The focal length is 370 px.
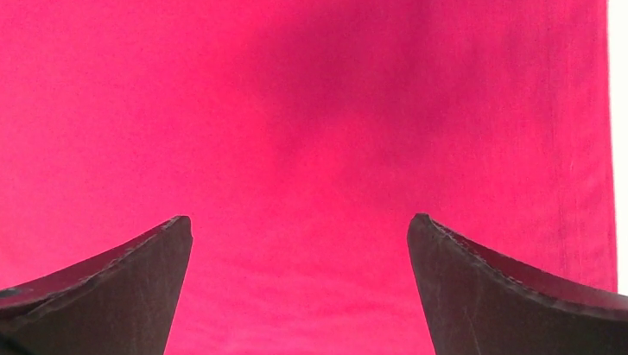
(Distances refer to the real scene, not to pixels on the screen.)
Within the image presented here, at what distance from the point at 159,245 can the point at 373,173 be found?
0.133m

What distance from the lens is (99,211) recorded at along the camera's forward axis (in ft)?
0.920

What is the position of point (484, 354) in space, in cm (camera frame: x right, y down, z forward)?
(4.0, 4.2, 8.9)

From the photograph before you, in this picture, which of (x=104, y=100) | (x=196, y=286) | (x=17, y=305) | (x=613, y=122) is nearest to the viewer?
(x=17, y=305)

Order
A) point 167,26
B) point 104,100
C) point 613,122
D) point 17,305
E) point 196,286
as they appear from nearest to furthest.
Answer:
1. point 17,305
2. point 613,122
3. point 167,26
4. point 104,100
5. point 196,286

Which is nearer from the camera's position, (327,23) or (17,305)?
(17,305)

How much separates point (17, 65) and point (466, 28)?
287 millimetres

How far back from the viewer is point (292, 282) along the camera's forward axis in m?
0.260

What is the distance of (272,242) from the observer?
252 mm

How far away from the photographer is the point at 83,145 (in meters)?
0.261

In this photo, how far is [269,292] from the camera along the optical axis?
0.269 metres

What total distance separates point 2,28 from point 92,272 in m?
0.253

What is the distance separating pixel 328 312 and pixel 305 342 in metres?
0.037

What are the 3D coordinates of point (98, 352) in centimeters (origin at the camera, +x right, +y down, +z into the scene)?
(-4.8, 3.9, 8.0)

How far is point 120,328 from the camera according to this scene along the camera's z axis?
0.296ft

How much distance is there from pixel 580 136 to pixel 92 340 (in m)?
0.213

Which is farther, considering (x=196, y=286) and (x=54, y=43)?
(x=196, y=286)

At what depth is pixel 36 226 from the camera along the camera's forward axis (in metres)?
0.304

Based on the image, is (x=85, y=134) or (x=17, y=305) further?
(x=85, y=134)

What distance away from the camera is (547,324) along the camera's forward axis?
0.219 feet

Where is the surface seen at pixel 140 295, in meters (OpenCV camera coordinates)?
(-0.048, 0.033, 0.101)

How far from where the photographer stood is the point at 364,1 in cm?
18.4

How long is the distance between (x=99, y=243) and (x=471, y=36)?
298 millimetres
